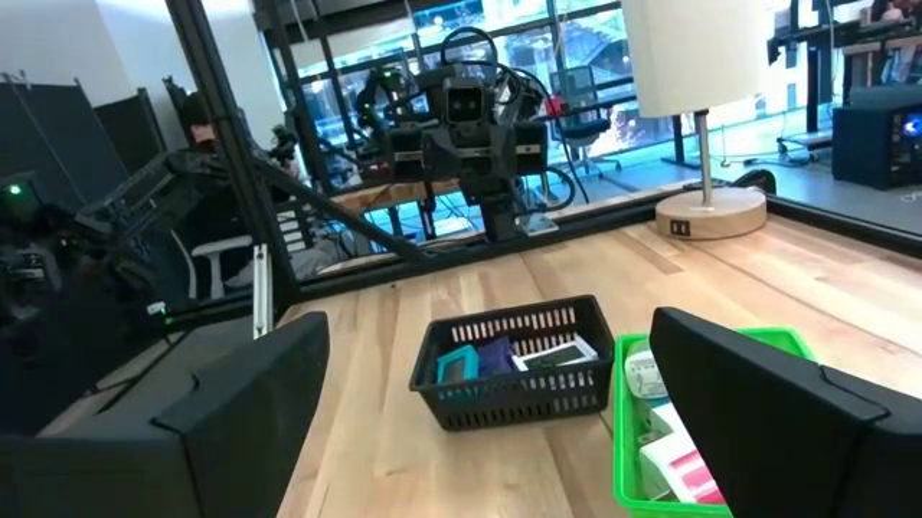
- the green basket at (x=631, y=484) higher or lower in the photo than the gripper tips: lower
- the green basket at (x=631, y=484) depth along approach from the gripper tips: 3.5 inches
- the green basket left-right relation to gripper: right
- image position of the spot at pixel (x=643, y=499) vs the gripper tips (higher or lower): lower
